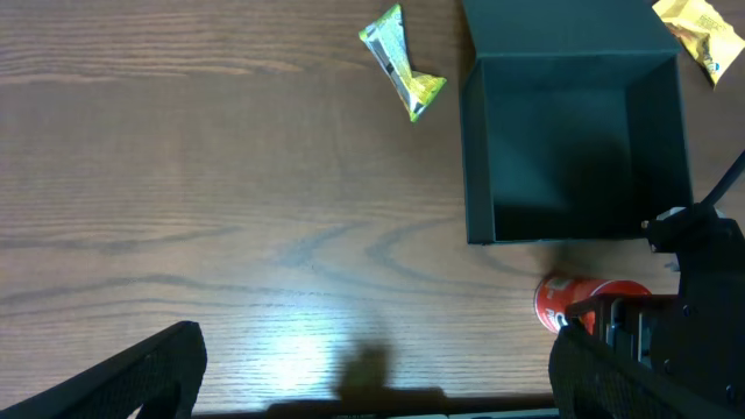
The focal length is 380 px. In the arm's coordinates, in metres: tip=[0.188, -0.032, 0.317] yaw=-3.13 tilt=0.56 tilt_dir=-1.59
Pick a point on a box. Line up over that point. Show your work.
Box: pixel (575, 156)
Where the gripper would land: (368, 272)
Gap right in the image: about 0.238 m
Gap up in the image: about 0.134 m
Image right, in the arm's axes = (cos(yaw), sin(yaw)) = (cos(-3.13), sin(-3.13)) = (-1.000, -0.012)
Image up, in the arm's axes = (-sin(yaw), cos(yaw)) = (0.012, -1.000)
Move = gap right * image right + gap up * image up = 0.238 * (-1.000, -0.012) + 0.134 * (0.012, -1.000) = (-0.236, -0.137) m
Goal = tip + move = (0.188, -0.032) + (-0.236, -0.137) = (-0.048, -0.169) m
Distance to move = sqrt((-0.236)^2 + (-0.137)^2) = 0.273 m
Lined up before the move (within 0.02 m)? 0.273 >= 0.02, so no
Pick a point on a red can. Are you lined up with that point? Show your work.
Red can: pixel (562, 290)
Where the gripper would land: (368, 272)
Gap right in the image: about 0.194 m
Gap up in the image: about -0.013 m
Image right, in the arm's axes = (cos(yaw), sin(yaw)) = (cos(-3.13), sin(-3.13)) = (-1.000, -0.012)
Image up, in the arm's axes = (-sin(yaw), cos(yaw)) = (0.012, -1.000)
Move = gap right * image right + gap up * image up = 0.194 * (-1.000, -0.012) + (-0.013) * (0.012, -1.000) = (-0.194, 0.011) m
Goal = tip + move = (0.188, -0.032) + (-0.194, 0.011) = (-0.006, -0.021) m
Distance to move = sqrt((-0.194)^2 + 0.011^2) = 0.194 m
Lined up (within 0.02 m)? 0.194 >= 0.02, so no
